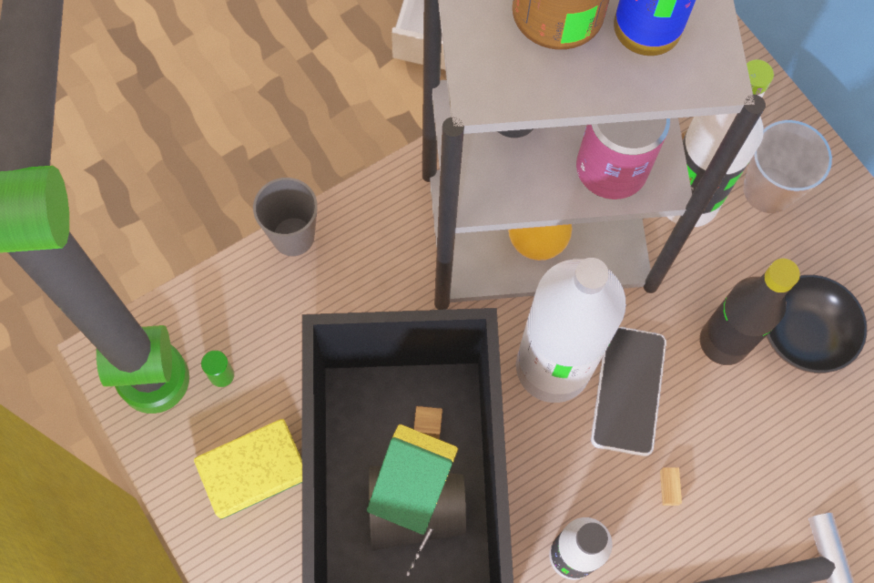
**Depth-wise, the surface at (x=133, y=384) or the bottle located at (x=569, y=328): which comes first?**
bottle located at (x=569, y=328)

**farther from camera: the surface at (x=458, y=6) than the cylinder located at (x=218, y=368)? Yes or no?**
No.

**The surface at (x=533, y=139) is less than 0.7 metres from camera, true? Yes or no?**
No.

